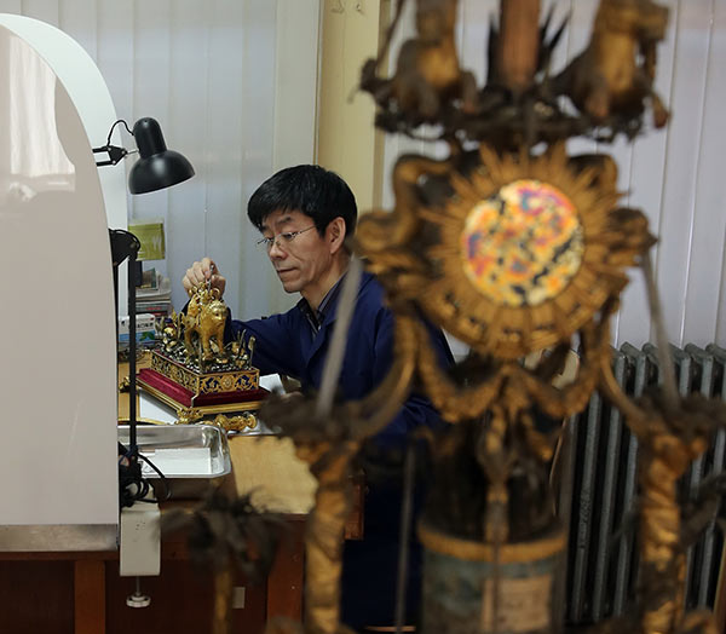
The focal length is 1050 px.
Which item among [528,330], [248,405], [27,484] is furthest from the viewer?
[248,405]

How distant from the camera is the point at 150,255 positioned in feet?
10.8

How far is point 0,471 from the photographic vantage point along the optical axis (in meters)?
1.47

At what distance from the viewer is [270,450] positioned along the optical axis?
2088mm

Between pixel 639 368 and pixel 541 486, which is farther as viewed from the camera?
pixel 639 368

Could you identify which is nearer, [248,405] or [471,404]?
[471,404]

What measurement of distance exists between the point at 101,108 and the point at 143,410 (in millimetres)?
1046

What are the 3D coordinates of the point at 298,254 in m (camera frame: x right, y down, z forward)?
(-0.14, -0.14, 2.32)

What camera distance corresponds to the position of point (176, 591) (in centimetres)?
195

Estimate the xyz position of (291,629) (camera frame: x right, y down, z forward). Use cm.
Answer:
(-7, 30, 100)

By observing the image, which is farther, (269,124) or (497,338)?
(269,124)

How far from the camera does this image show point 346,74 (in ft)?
10.4

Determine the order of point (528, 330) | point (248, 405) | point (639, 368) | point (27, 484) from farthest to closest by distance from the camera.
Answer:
point (639, 368) → point (248, 405) → point (27, 484) → point (528, 330)

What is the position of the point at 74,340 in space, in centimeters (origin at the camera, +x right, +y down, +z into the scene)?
(-39, 3, 144)

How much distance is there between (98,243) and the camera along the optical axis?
1418mm

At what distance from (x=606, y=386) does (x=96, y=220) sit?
75 centimetres

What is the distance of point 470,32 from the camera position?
2.88m

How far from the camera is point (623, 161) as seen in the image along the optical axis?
2.96 meters

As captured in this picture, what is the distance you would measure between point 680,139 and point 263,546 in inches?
89.3

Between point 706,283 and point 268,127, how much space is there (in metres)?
1.43

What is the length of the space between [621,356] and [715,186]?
546 mm

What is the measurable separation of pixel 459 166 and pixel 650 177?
2123 mm

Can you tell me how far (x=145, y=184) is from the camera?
2645mm
